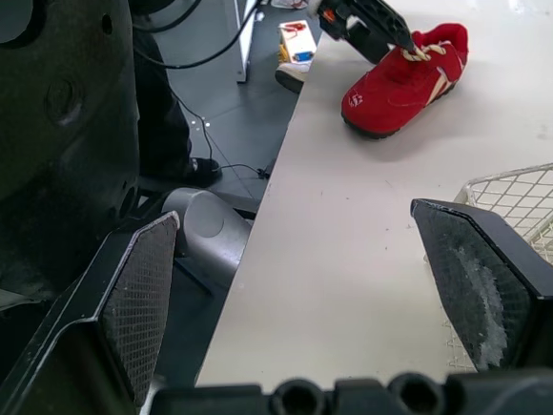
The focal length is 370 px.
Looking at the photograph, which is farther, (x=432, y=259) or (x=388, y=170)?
(x=388, y=170)

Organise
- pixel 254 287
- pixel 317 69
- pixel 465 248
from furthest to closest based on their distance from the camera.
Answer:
pixel 317 69
pixel 254 287
pixel 465 248

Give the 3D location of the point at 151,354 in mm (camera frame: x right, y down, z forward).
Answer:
(-26, 31, 77)

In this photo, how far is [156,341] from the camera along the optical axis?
0.266 ft

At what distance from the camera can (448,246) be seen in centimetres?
8.6

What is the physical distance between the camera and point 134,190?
1.145ft

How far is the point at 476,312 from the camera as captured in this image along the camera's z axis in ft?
0.245

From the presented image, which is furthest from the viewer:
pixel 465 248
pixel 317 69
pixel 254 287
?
pixel 317 69

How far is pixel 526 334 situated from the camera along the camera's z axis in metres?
0.063

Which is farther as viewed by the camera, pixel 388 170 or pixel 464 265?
pixel 388 170

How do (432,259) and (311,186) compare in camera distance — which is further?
(311,186)

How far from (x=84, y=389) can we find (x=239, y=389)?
0.030 metres

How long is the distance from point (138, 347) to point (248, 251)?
0.841ft

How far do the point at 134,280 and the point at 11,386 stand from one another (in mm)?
26

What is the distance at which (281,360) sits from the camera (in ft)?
0.914

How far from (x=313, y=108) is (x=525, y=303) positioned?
37.8 cm

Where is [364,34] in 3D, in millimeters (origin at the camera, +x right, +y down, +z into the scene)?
(95, -186, 395)

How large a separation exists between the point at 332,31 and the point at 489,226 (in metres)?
0.382

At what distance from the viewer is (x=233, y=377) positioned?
0.274 m

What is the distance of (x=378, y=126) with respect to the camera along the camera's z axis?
1.204 ft

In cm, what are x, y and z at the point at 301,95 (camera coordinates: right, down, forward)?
(2.9, -13.0, 42.8)

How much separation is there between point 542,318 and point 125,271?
0.073 m

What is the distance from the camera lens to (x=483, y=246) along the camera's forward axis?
73 millimetres
